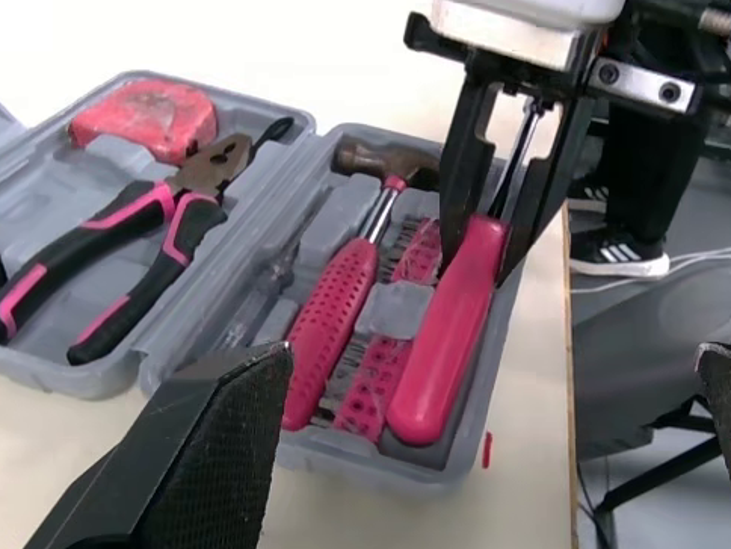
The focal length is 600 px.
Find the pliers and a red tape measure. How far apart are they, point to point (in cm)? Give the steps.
Pliers: pixel (177, 253), depth ≈ 25.3 cm
Red tape measure: pixel (144, 109), depth ≈ 31.4 cm
Gap in the image plane ≈ 9.3 cm
Depth gap = 31.4 - 25.3 = 6.1 cm
Straight-line distance = sqrt(gap in the image plane^2 + depth gap^2) = sqrt(9.3^2 + 6.1^2) = 11.1 cm
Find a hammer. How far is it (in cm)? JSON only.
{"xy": [334, 309], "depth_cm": 24.1}
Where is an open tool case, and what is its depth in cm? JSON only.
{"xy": [40, 374], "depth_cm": 20.8}
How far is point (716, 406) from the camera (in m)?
0.099
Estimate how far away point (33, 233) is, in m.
0.258
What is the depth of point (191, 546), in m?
0.064
